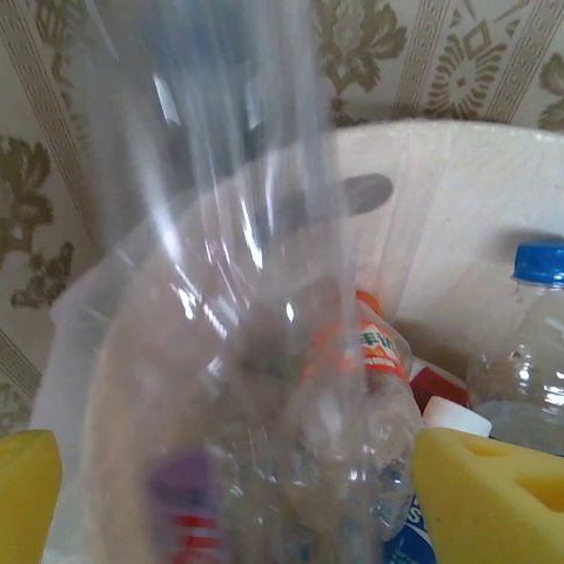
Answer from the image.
### what depth is the white cap near <447, 414> at
Report lengths in centimeters.
Roughly 22 cm from the viewpoint.

### Checking alignment with the white cap near <447, 414>: does the arm go left or right?
Confirmed: right.

